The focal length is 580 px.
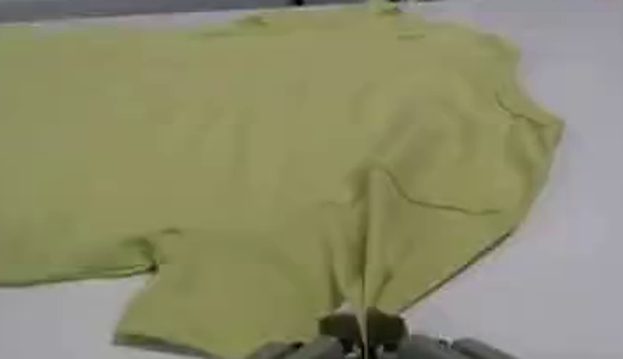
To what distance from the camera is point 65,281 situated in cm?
28.9

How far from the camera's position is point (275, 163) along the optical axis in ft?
1.23

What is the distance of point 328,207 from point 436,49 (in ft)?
0.96

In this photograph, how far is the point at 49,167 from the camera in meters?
0.39

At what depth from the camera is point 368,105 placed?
17.58 inches

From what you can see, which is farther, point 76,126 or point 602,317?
point 76,126

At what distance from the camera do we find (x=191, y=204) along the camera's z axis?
33.7 cm

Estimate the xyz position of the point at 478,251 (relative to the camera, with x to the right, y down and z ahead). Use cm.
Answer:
(8.3, 3.6, 28.2)

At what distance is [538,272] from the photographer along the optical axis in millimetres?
270

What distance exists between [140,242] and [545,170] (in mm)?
238

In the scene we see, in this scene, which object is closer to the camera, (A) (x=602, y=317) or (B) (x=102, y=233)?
(A) (x=602, y=317)

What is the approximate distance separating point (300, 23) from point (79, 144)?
31.4 cm

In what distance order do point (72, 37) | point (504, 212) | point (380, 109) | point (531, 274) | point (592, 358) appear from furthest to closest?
1. point (72, 37)
2. point (380, 109)
3. point (504, 212)
4. point (531, 274)
5. point (592, 358)

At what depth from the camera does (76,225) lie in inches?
12.81

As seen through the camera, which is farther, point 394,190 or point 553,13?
point 553,13

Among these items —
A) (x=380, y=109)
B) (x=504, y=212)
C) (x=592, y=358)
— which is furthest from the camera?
(x=380, y=109)

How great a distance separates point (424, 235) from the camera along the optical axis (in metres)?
0.30

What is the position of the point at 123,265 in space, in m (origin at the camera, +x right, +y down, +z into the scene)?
(-0.093, 0.043, 0.292)

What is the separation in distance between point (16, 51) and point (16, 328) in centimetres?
43.5

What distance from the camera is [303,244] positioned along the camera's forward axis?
0.30m

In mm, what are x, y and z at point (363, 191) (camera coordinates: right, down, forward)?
(30, 7, 333)

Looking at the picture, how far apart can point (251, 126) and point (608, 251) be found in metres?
0.25

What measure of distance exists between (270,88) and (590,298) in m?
0.32
